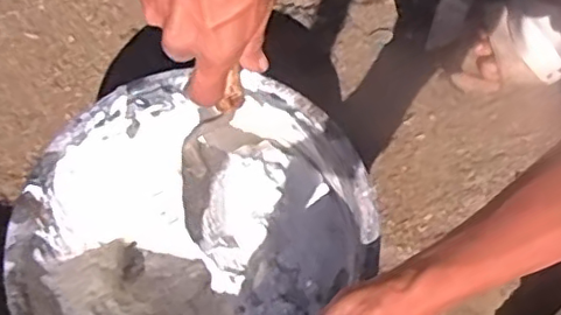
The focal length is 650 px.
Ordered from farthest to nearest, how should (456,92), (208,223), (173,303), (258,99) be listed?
1. (456,92)
2. (173,303)
3. (258,99)
4. (208,223)

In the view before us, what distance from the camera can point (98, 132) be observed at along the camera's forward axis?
536mm

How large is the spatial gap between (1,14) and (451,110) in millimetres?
527

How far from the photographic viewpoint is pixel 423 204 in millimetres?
632

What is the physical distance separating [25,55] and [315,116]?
0.43m

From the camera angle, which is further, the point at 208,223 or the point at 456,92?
the point at 456,92

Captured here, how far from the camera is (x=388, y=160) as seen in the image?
2.165ft

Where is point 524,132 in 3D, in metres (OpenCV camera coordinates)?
(0.254, -0.026, 0.653)

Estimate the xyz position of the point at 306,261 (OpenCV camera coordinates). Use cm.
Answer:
(2.1, 8.3, 51.5)

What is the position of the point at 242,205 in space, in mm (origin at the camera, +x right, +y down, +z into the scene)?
(-28, 38, 510)

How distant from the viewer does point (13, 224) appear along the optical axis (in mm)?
496

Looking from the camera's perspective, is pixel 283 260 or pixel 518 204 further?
pixel 283 260

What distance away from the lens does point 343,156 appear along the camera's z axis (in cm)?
48.0

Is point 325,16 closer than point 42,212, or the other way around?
point 42,212

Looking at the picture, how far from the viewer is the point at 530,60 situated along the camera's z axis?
642 millimetres

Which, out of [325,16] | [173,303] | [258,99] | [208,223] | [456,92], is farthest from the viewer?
[325,16]

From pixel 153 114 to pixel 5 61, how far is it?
30.5cm

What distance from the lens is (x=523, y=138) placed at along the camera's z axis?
2.133 feet

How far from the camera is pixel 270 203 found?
0.51m

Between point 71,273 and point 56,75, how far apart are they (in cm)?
29.5

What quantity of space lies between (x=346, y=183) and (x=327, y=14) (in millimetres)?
327

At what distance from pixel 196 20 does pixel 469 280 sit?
214 mm

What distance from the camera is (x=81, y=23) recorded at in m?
0.79
